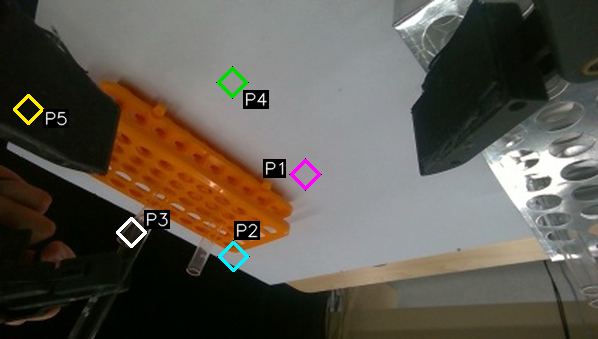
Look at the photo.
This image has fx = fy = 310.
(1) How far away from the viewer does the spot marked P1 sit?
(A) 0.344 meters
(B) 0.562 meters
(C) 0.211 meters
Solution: (A) 0.344 meters
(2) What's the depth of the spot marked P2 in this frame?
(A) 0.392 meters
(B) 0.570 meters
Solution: (B) 0.570 meters
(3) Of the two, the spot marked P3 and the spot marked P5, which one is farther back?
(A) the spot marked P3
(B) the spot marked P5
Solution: (A) the spot marked P3
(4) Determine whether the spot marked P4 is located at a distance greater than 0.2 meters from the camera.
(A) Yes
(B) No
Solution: (A) Yes
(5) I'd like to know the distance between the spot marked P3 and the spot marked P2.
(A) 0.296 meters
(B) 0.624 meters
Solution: (A) 0.296 meters
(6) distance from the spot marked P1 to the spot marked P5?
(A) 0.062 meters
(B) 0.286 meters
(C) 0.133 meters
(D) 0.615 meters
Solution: (B) 0.286 meters
